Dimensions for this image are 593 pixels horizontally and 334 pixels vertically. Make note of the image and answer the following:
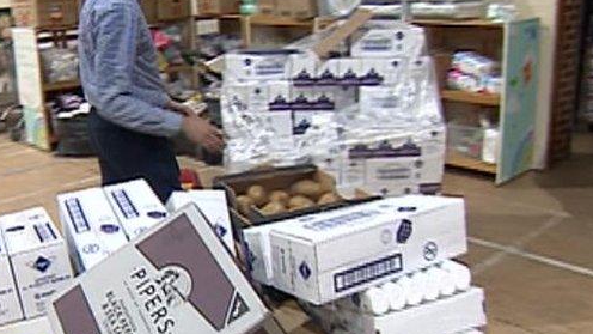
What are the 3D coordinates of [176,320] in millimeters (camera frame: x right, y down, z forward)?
(-242, 306, 1368)

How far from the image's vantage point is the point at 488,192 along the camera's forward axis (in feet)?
15.1

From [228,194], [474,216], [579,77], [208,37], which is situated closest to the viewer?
[228,194]

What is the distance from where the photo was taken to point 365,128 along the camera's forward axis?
2.77 m

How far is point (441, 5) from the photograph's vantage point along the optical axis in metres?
4.90

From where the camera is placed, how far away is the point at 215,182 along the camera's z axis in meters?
2.40

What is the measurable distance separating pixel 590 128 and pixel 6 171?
193 inches

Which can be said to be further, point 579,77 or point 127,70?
point 579,77

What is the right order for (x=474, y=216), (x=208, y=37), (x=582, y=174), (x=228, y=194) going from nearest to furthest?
(x=228, y=194), (x=474, y=216), (x=582, y=174), (x=208, y=37)

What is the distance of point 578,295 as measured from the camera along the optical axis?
313cm

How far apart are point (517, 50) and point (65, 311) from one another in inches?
152

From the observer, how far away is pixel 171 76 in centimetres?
654

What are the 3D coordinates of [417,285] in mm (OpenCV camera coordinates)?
(274, 271, 1620)

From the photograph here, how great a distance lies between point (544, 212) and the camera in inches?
164

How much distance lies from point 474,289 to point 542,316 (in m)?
1.41

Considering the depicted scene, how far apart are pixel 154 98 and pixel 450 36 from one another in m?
3.58

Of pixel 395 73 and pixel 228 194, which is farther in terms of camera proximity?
pixel 395 73

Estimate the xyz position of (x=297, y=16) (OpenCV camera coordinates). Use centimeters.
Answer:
(0, -123, 567)

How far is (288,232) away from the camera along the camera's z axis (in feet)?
5.24

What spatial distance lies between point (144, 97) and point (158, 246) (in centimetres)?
96

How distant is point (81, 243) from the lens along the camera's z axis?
1599 mm

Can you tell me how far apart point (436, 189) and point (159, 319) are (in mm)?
1677

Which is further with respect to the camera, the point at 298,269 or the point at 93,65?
the point at 93,65
